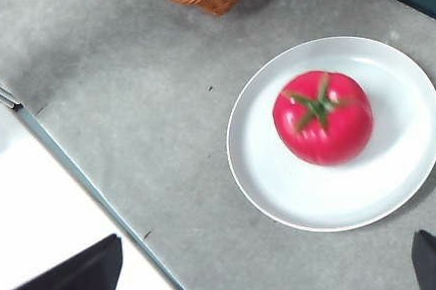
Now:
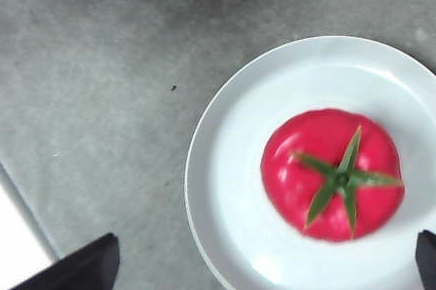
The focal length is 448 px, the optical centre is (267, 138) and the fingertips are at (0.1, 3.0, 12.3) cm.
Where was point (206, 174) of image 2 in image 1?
[241, 142]
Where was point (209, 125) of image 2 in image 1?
[242, 107]
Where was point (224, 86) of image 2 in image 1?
[251, 79]
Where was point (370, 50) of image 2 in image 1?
[356, 44]
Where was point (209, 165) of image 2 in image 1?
[243, 135]
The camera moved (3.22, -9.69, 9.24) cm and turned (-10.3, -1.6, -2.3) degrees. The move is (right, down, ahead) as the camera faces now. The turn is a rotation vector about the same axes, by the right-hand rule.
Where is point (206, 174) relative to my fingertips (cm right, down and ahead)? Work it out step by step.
Match in image 1: (241, 142)
Lens distortion: small
With the camera's turn undone = (241, 142) rotated by (10.3, 1.6, 2.3) degrees = (255, 60)
Disparity in y = 60 − 174 = -114 px
Pixels from centre = 60 − 138 = -78 px
Depth = (focal length × move down − pixels from centre × move ahead) / disparity = (448 × (-9.69) − (-78) × 9.24) / (-114) = (-4341.12 − (-720.72)) / (-114) = -3620.4 / (-114) = 31.8 cm
Right of the camera = (x − centre x) × depth / focal length = (206 − 267) × 31.8 / 448 = -4.3 cm
Down from the camera = (y − centre y) × depth / focal length = (174 − 138) × 31.8 / 448 = 2.6 cm
Offset = (right, down, depth) − fingertips = (-4.3, 2.6, 31.8) − (0.1, 3.0, 12.3) = (-4.4, -0.4, 19.5) cm
Would closing now pinch that exact spot? no
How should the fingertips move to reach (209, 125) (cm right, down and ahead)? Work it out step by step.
Match in image 1: (242, 107)
Lens distortion: small
With the camera's turn undone = (242, 107) rotated by (10.3, 1.6, 2.3) degrees = (257, 23)
Disparity in y = 23 − 125 = -102 px
Pixels from centre = 23 − 138 = -115 px
Depth = (focal length × move down − pixels from centre × move ahead) / disparity = (448 × (-9.69) − (-115) × 9.24) / (-102) = (-4341.12 − (-1062.6)) / (-102) = -3278.52 / (-102) = 32.1 cm
Right of the camera = (x − centre x) × depth / focal length = (209 − 267) × 32.1 / 448 = -4.2 cm
Down from the camera = (y − centre y) × depth / focal length = (125 − 138) × 32.1 / 448 = -0.9 cm
Offset = (right, down, depth) − fingertips = (-4.2, -0.9, 32.1) − (0.1, 3.0, 12.3) = (-4.3, -3.9, 19.8) cm
Would closing now pinch that exact spot? no
